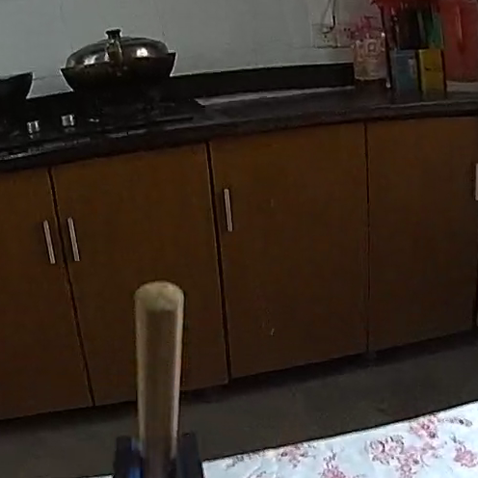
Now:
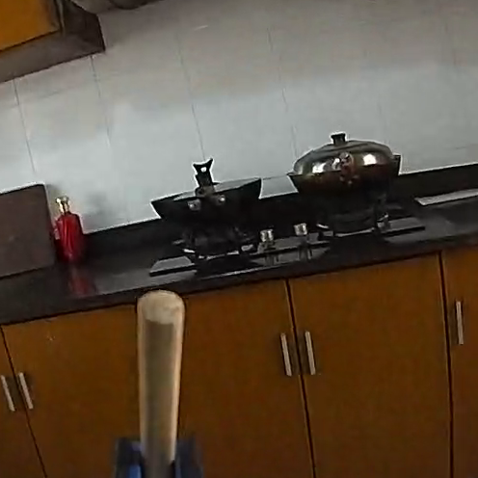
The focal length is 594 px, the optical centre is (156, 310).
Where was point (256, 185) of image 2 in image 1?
[26, 78]
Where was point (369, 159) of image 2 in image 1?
[141, 52]
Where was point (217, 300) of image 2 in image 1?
out of view
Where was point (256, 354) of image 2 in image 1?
[19, 242]
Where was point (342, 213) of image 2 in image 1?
[112, 106]
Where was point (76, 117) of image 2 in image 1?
out of view
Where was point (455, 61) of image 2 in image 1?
out of view
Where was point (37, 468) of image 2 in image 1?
out of view
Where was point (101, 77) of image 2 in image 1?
out of view
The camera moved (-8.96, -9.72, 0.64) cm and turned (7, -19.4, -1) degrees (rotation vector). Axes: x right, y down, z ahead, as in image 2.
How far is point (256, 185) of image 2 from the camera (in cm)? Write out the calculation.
Same point in image 1: (26, 78)
Lens distortion: too large to triangulate
Estimated depth ~ 159.1 cm
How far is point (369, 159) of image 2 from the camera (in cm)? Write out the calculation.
Same point in image 1: (141, 52)
Lens distortion: too large to triangulate
Estimated depth ~ 145.2 cm
